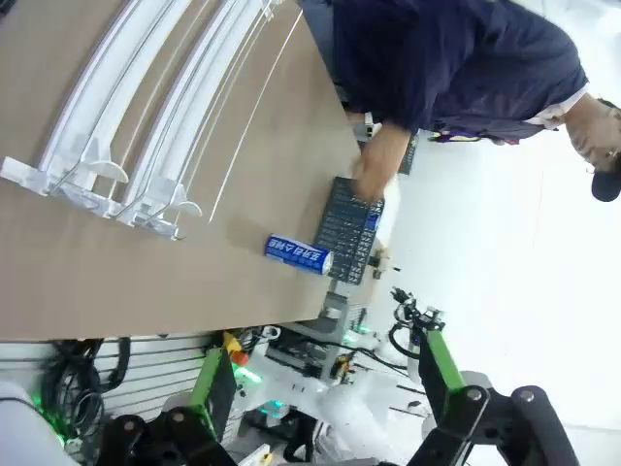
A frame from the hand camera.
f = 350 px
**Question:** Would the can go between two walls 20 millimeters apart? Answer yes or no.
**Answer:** No

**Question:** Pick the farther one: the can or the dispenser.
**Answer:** can

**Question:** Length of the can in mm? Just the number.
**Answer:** 138

